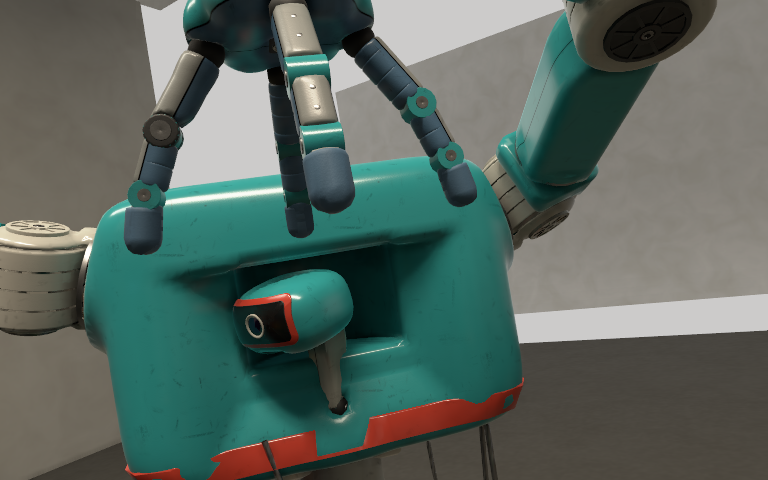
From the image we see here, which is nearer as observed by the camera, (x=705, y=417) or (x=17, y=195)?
(x=705, y=417)

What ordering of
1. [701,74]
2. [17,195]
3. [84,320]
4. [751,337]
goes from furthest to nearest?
[701,74]
[751,337]
[17,195]
[84,320]

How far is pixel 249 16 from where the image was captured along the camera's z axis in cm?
22.6

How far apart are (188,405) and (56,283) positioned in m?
0.177

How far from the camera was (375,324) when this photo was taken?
2.170 ft

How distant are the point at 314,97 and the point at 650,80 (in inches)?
323.47

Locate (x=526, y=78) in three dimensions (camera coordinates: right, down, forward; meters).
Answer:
(2.077, -2.354, 8.197)

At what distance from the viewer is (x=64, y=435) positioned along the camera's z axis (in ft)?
14.875

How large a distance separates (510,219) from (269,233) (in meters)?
0.286

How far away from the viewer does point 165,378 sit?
1.692 feet

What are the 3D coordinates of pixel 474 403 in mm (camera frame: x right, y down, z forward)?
(94, 170, 584)

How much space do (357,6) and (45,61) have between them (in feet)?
18.502

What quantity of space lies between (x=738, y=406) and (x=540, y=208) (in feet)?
11.651

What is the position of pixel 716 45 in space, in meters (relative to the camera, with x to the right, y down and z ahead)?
(4.095, -2.396, 6.927)

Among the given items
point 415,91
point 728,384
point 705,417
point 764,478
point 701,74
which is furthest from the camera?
point 701,74

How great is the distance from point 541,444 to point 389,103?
7117 mm

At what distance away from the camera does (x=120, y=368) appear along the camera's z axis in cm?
51.8

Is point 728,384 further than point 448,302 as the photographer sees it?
Yes

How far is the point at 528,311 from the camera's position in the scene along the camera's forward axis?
8.429m

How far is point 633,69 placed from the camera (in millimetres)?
428

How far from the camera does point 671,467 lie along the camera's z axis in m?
2.747

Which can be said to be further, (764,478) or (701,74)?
(701,74)

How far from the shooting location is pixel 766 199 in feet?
22.206
